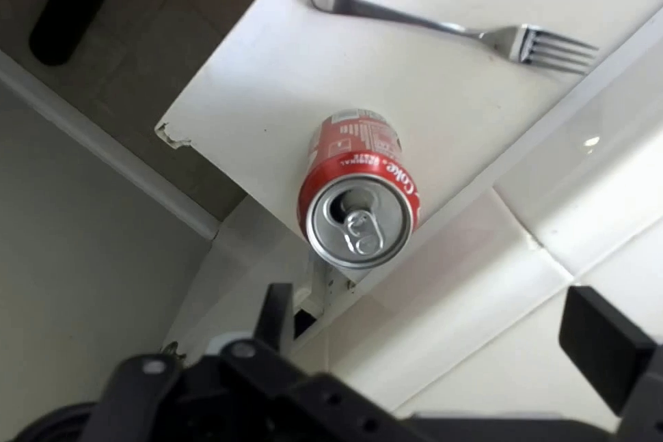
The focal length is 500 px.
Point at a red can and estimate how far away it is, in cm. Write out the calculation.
Pixel: (358, 207)
Edges: (297, 210), (407, 171)
Apparent span = √((407 - 297)² + (210 - 171)²) = 117 px
Actual span ≈ 6.0 cm
Distance = focal length · actual span / apparent span = 500 · 6.0 / 117 = 25.6 cm
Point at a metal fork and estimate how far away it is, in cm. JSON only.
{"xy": [528, 45], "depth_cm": 31.5}
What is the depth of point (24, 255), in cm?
79.5
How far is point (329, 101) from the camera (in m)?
0.337
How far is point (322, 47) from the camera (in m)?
0.321
